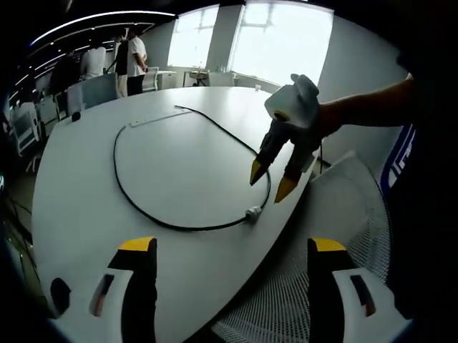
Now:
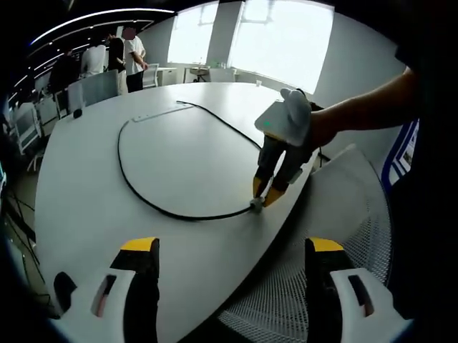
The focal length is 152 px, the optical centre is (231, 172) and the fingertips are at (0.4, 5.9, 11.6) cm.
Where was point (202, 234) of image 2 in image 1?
[197, 245]
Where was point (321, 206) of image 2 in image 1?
[320, 215]
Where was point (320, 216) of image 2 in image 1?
[319, 225]
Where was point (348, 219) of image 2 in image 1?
[347, 224]
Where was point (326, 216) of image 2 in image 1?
[324, 226]
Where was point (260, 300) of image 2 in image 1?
[253, 311]
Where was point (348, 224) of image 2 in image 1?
[347, 228]
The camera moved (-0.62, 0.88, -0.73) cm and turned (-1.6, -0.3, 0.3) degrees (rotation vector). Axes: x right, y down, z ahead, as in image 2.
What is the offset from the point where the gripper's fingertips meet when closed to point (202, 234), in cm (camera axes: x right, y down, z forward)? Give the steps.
In image 1: (197, 245)
Lens distortion: small
Without the rotation = (197, 245) rotated by (1.6, 0.3, -0.3) degrees = (199, 240)
Disparity in y = 240 − 234 = 6 px, too small to triangulate
Depth ≈ 22.5 cm
Right of the camera ≈ -4.7 cm
Down from the camera ≈ 9.9 cm
Offset = (right, down, depth) − fingertips = (-4.7, 9.9, 22.5) − (0.4, 5.9, 11.6) = (-5.1, 4.0, 10.9) cm
Between the fingers? no
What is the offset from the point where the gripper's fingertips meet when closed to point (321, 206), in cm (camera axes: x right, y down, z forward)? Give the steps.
In image 1: (320, 215)
Lens distortion: too large to triangulate
Depth ≈ 27.8 cm
Right of the camera ≈ 19.4 cm
Down from the camera ≈ 7.3 cm
Offset = (right, down, depth) − fingertips = (19.4, 7.3, 27.8) − (0.4, 5.9, 11.6) = (19.0, 1.4, 16.2) cm
Between the fingers? no
